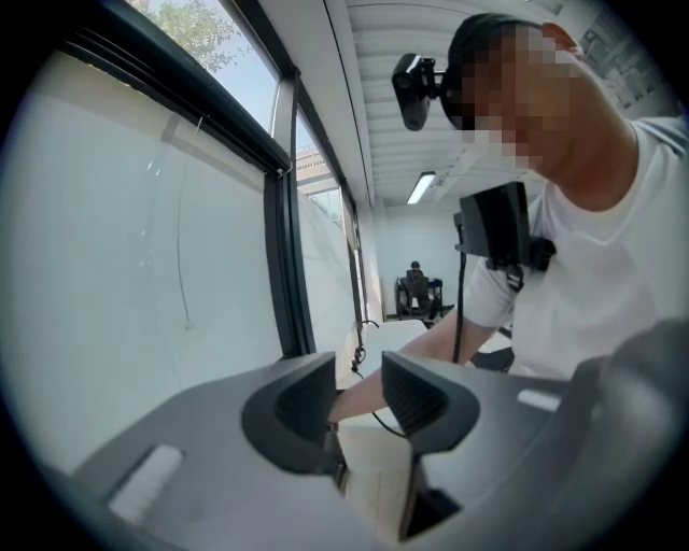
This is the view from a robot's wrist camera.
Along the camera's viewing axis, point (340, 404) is 29.9 cm out.
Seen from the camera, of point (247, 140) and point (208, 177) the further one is point (247, 140).
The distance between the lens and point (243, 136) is 33.2 cm.
